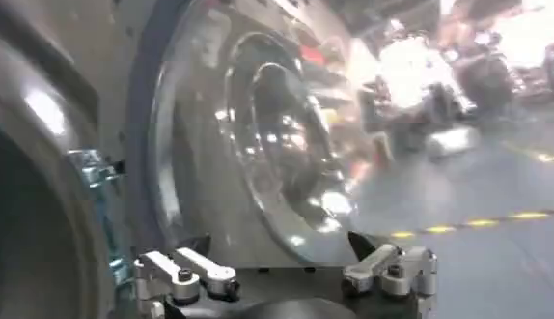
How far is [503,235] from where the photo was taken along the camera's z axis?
4.553 ft

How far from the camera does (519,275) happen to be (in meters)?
1.05

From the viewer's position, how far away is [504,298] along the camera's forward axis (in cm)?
96.2

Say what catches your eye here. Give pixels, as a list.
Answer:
- door (277,138)

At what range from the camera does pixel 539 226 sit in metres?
1.37

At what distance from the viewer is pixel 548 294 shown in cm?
92.1

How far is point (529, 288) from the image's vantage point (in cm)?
97.3

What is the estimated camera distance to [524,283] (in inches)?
39.44

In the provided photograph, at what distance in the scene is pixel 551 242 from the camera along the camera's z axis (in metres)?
1.21
